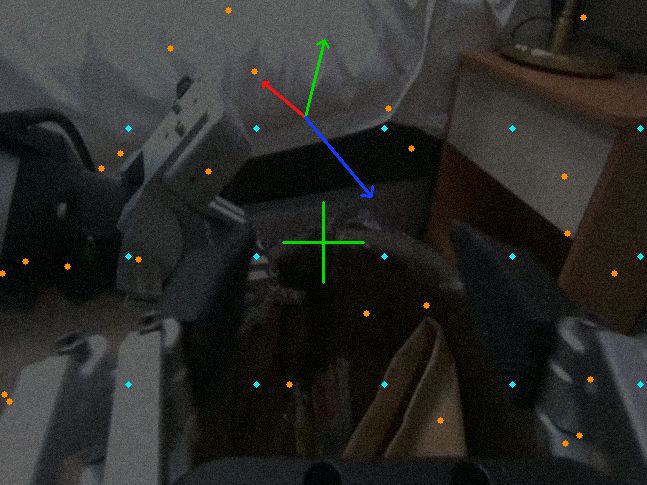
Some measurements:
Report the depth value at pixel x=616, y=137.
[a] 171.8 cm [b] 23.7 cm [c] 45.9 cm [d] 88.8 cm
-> c
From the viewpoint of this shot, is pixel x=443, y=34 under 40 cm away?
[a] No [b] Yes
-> a
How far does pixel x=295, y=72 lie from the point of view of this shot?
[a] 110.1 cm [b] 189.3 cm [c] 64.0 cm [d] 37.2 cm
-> c
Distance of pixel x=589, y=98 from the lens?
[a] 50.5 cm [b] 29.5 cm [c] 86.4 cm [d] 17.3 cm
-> a
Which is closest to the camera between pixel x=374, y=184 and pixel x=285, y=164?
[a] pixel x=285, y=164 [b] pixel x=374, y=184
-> a
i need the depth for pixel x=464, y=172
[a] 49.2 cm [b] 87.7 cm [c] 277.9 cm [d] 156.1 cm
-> b
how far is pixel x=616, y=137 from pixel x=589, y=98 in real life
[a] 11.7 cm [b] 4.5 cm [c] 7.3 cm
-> c
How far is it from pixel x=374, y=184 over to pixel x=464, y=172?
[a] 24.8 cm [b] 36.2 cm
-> a
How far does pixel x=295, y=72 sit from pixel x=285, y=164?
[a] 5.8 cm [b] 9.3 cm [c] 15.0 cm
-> c
